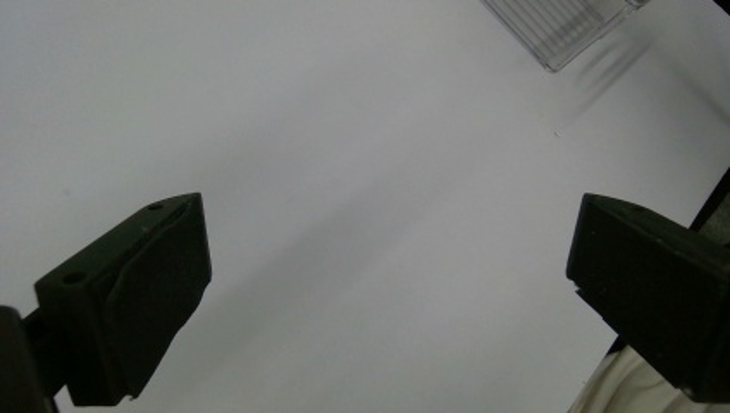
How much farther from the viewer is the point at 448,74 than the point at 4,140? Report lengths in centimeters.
8.3 centimetres.

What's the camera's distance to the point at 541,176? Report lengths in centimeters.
26.5 centimetres.

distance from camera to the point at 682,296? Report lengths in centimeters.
6.4 centimetres.

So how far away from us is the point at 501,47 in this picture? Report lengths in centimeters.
29.1 centimetres.

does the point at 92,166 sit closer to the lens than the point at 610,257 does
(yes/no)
No.

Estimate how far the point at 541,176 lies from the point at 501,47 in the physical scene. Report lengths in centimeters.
10.8 centimetres.

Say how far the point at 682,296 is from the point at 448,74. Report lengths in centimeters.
23.4 centimetres.

